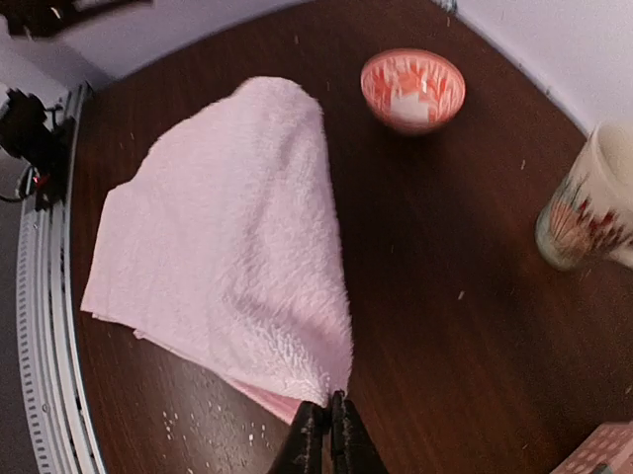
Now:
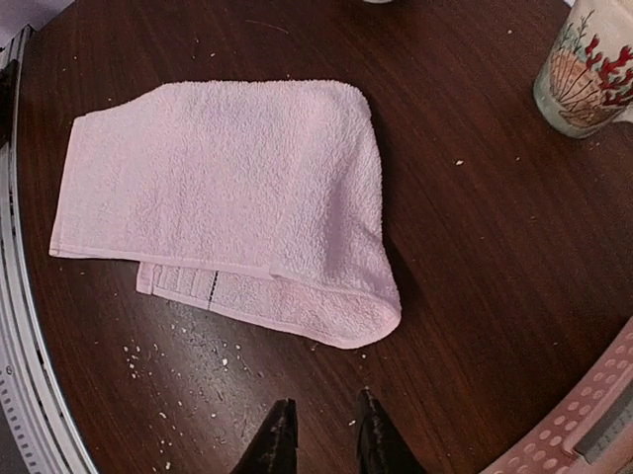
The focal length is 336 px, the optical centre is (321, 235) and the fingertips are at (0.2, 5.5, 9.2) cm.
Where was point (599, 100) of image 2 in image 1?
[587, 248]
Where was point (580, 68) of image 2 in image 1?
[572, 221]
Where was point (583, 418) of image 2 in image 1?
out of view
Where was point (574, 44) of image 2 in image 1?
[570, 199]
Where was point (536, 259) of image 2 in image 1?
[516, 374]
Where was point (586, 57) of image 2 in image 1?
[578, 214]
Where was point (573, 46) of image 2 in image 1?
[569, 201]
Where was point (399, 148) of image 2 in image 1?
[409, 282]
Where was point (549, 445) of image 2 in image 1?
out of view
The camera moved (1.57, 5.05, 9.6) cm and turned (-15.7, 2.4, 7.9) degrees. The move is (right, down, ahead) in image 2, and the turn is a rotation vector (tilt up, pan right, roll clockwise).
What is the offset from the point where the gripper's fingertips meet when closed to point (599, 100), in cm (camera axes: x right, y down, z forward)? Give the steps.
Match in image 1: (587, 248)
Lens distortion: too large to triangulate
Depth ≈ 17.3 cm
Right of the camera ≈ 20.5 cm
Down from the camera ≈ -9.9 cm
Offset = (right, down, depth) − fingertips = (20.5, -9.9, 17.3) − (0.2, 5.5, 9.2) = (20.3, -15.4, 8.1) cm
Between the fingers? no
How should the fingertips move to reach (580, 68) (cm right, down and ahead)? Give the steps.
Match in image 1: (572, 221)
Lens distortion: too large to triangulate
Depth ≈ 16.9 cm
Right of the camera ≈ 18.5 cm
Down from the camera ≈ -11.9 cm
Offset = (right, down, depth) − fingertips = (18.5, -11.9, 16.9) − (0.2, 5.5, 9.2) = (18.3, -17.4, 7.7) cm
Between the fingers? no
